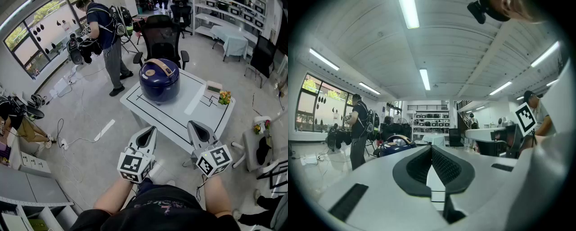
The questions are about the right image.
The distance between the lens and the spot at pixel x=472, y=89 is 3.10 meters.
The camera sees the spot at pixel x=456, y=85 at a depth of 2.85 meters.
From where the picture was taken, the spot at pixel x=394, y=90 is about 3.29 meters away.
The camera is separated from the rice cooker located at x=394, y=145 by 0.38 meters.
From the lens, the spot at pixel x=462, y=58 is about 1.49 meters away.
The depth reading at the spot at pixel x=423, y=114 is 3.59 meters.
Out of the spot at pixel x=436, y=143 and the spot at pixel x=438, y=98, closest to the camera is the spot at pixel x=436, y=143.
